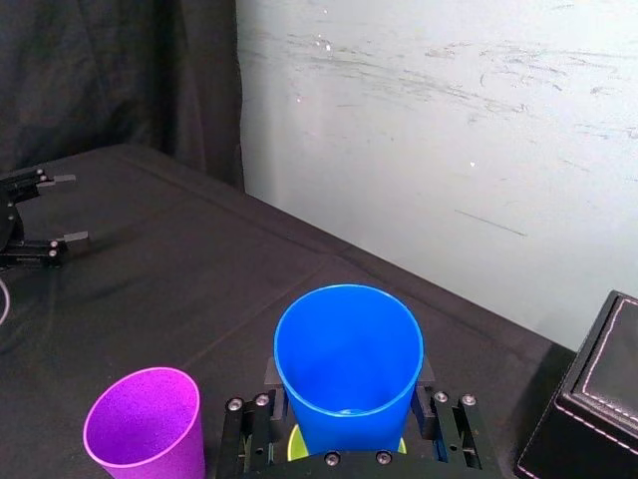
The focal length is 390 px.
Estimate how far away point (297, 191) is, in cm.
95.8
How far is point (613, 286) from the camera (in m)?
0.55
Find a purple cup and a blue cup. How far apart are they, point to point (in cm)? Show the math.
Purple cup: at (146, 422), depth ≈ 27.0 cm
Blue cup: at (349, 364), depth ≈ 19.8 cm
Gap across the image ≈ 15.0 cm
Depth gap = 27.0 - 19.8 = 7.2 cm
Total distance = √(gap across the image² + depth gap²) = √(15.0² + 7.2²) = 16.6 cm
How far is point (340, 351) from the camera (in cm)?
19.3
